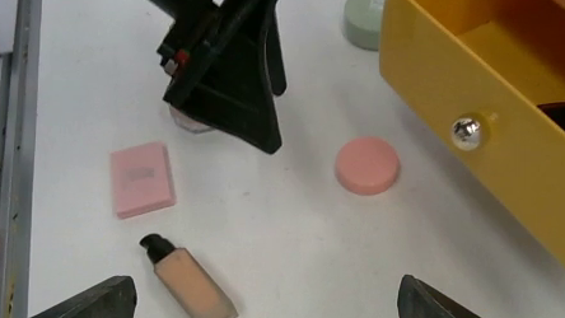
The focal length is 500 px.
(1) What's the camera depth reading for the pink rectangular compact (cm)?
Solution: 46.7
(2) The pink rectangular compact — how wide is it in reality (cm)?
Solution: 5.5
